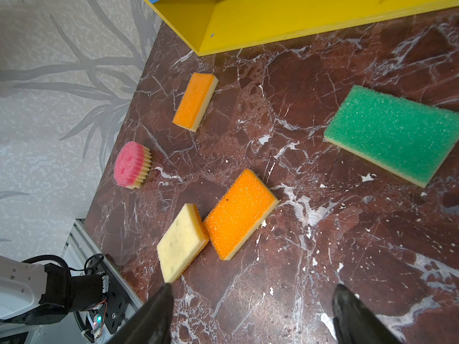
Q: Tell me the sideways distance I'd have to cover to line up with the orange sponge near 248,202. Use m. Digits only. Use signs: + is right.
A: -0.005
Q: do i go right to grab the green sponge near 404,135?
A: yep
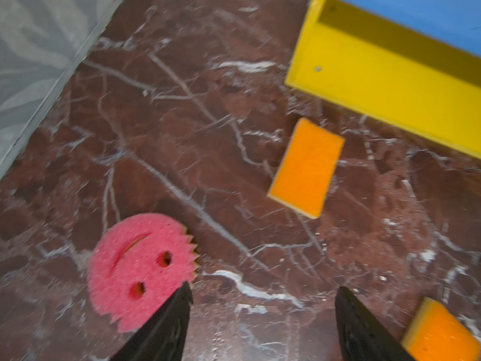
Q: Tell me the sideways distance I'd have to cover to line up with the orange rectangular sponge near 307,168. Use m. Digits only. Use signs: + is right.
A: +0.062
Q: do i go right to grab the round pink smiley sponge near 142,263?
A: nope
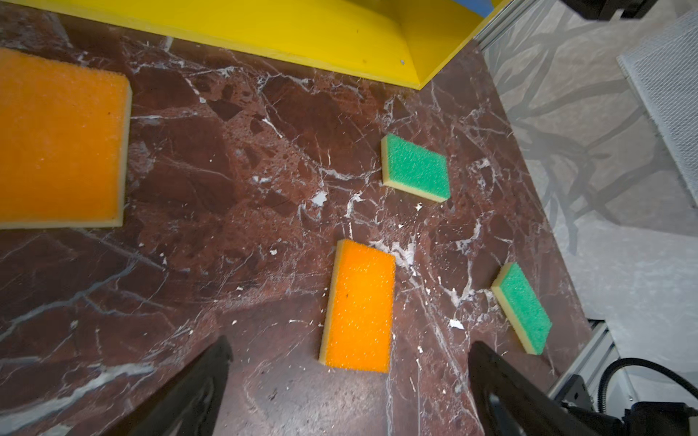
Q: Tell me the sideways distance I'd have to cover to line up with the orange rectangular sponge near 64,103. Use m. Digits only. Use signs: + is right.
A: -0.205
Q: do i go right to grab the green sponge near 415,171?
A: yep
